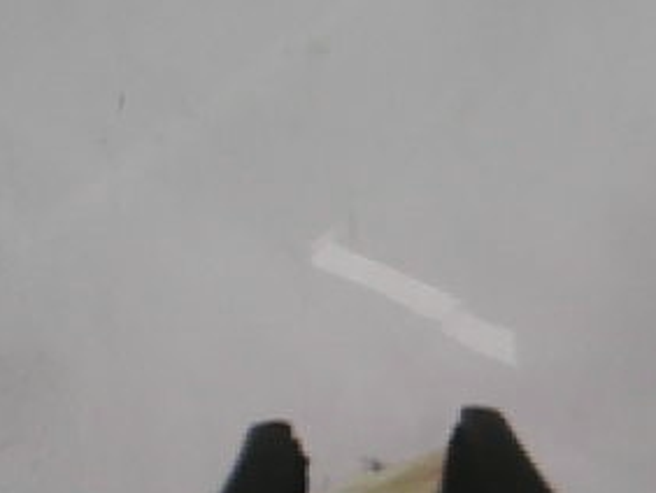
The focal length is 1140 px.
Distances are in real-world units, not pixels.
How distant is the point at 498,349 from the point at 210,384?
0.268ft

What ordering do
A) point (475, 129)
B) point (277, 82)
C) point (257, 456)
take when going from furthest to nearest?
point (277, 82), point (475, 129), point (257, 456)

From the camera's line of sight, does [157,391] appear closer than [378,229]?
No

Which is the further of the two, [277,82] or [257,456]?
[277,82]

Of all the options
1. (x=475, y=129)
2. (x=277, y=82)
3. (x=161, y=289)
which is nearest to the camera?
(x=475, y=129)

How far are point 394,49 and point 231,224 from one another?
6.1cm

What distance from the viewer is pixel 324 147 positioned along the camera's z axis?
0.259m

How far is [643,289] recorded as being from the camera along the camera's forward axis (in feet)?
0.683

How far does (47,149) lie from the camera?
1.075ft

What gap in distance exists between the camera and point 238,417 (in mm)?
271

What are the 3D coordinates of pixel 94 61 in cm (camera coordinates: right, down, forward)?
(-6.4, -5.1, 31.6)

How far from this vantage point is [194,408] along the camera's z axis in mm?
281

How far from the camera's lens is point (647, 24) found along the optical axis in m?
0.210

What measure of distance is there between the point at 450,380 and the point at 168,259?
3.54 inches

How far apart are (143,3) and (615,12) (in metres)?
0.139

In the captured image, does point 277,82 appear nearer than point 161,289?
Yes

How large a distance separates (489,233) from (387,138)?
0.034m

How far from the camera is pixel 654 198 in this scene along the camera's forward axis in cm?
20.8

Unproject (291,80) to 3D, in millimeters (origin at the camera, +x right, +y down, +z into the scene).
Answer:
(-8, -39, 267)

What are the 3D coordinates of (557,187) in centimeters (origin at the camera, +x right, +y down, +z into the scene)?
(4.5, -1.2, 22.1)

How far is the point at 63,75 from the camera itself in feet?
1.066

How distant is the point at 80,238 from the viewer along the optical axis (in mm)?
315
